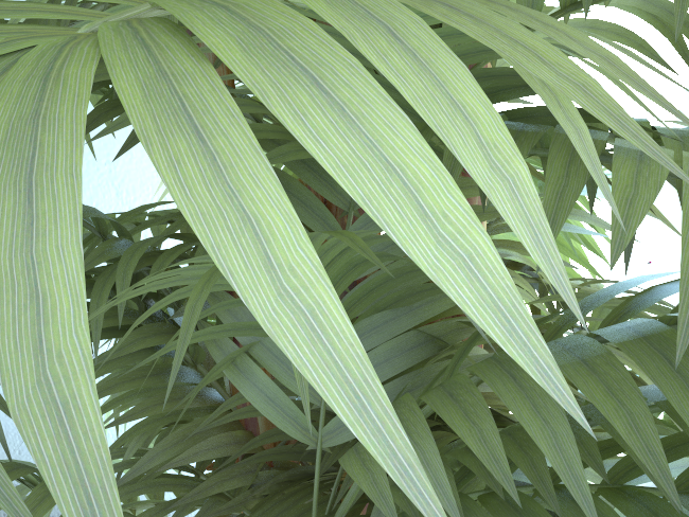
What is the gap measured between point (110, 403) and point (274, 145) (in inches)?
8.5

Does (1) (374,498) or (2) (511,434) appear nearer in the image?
(1) (374,498)

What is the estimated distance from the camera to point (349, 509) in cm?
43

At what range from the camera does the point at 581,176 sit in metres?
0.29

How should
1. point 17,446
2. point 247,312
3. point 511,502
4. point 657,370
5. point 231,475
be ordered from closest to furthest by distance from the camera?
1. point 657,370
2. point 511,502
3. point 247,312
4. point 231,475
5. point 17,446

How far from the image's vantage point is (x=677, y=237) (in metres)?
1.93

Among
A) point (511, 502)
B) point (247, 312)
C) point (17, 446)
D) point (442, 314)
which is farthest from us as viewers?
point (17, 446)

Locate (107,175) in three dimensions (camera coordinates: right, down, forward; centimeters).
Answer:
(-42, -15, 164)

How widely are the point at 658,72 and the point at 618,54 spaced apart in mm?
1844

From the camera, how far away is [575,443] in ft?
0.93

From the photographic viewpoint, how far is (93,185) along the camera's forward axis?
165 centimetres

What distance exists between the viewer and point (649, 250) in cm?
194

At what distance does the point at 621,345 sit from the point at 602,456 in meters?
0.08

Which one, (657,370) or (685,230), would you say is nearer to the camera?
(685,230)

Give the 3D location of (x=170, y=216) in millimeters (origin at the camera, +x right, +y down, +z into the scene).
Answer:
(-99, -24, 533)

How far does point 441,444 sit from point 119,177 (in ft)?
4.26

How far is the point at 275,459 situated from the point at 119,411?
0.69 ft

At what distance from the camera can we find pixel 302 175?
0.47 metres

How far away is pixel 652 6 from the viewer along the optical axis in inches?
18.3

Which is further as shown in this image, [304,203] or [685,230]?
[304,203]

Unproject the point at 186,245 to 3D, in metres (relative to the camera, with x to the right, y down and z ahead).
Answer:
(-0.08, -0.01, 0.47)

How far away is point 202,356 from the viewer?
21.3 inches

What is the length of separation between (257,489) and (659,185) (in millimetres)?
337
